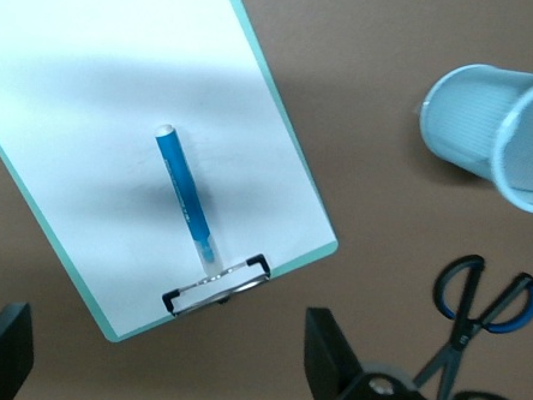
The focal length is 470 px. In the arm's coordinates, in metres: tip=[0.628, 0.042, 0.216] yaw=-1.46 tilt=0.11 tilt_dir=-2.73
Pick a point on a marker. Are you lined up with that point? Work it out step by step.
Marker: pixel (167, 136)
Going straight down, the gripper lands at: (178, 169)
Gap right in the picture ≈ -0.008 m
Gap up in the picture ≈ 0.027 m
Picture right, in the arm's axes = (cos(yaw), sin(yaw)) = (cos(-1.46), sin(-1.46)) = (0.111, -0.994)
Picture up, in the arm's axes = (-sin(yaw), cos(yaw)) = (0.994, 0.111)
Move = gap right × picture right + gap up × picture up = -0.008 × (0.111, -0.994) + 0.027 × (0.994, 0.111) = (0.026, 0.011) m
Target = tip + move = (0.628, 0.042) + (0.026, 0.011) = (0.654, 0.053) m
Length of the move = √(0.026² + 0.011²) = 0.028 m
Lined up (within 0.02 m)? 0.028 ≥ 0.02, so no
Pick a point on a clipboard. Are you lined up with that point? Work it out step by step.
Clipboard: pixel (119, 36)
Going straight down, the gripper lands at: (178, 169)
Gap right in the picture ≈ -0.043 m
Gap up in the picture ≈ 0.102 m
Picture right, in the arm's axes = (cos(yaw), sin(yaw)) = (cos(-1.46), sin(-1.46)) = (0.111, -0.994)
Picture up, in the arm's axes = (-sin(yaw), cos(yaw)) = (0.994, 0.111)
Move = gap right × picture right + gap up × picture up = -0.043 × (0.111, -0.994) + 0.102 × (0.994, 0.111) = (0.097, 0.054) m
Target = tip + move = (0.628, 0.042) + (0.097, 0.054) = (0.725, 0.096) m
Length of the move = √(0.097² + 0.054²) = 0.111 m
Lined up (within 0.02 m)? 0.111 ≥ 0.02, so no
